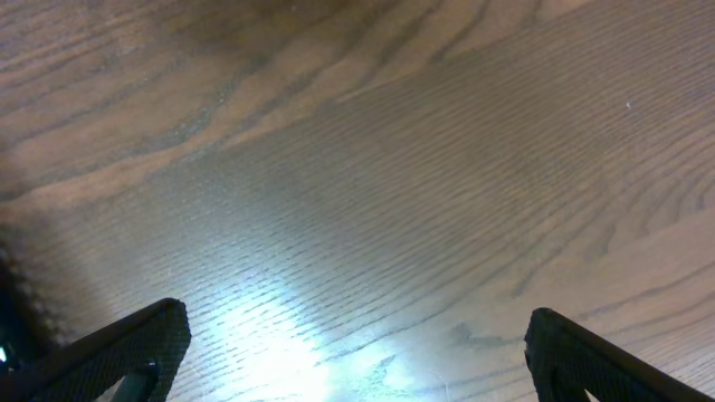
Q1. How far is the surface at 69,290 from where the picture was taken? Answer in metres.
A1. 0.224 metres

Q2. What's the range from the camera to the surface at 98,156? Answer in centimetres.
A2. 21.3 centimetres

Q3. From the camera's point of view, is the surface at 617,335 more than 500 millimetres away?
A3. No

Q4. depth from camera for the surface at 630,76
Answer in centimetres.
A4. 25.2 centimetres

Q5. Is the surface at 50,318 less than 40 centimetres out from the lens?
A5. Yes

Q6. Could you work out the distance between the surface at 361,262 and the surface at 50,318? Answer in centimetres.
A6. 19.9 centimetres

